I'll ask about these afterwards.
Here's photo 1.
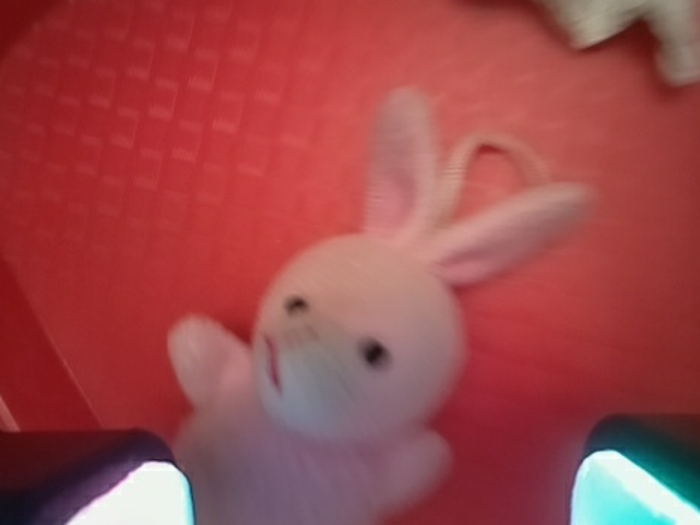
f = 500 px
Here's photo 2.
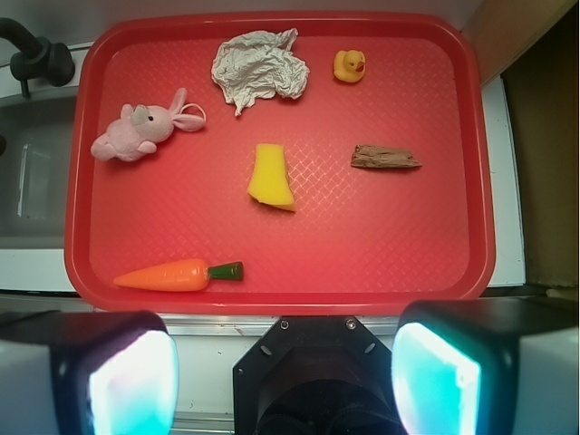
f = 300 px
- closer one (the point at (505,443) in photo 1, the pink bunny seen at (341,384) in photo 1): the pink bunny seen at (341,384) in photo 1
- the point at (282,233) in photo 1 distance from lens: 11.2 cm
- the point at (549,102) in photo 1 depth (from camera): 10.3 cm
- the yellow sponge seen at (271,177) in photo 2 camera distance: 26.9 cm
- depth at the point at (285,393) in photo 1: 7.7 cm
